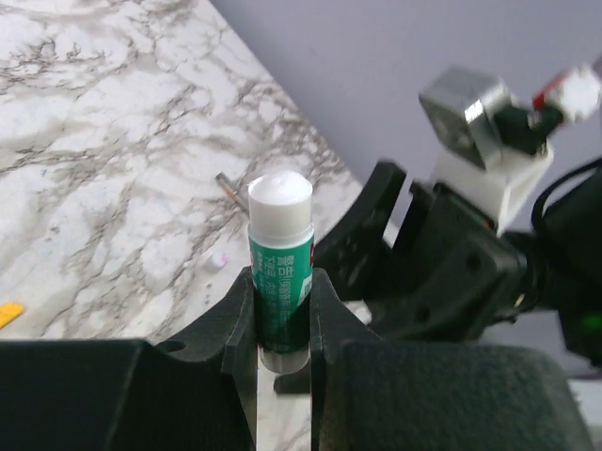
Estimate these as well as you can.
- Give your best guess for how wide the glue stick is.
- 1.7 centimetres
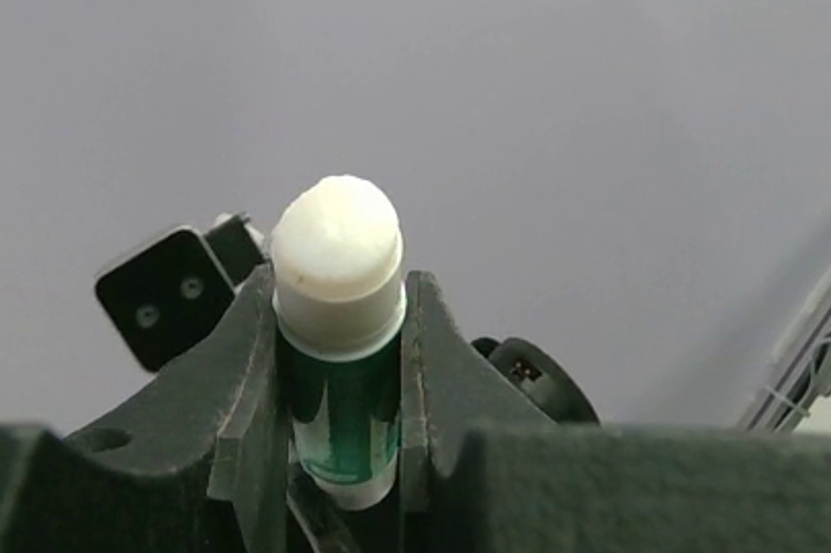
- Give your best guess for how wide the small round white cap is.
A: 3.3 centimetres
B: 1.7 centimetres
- B
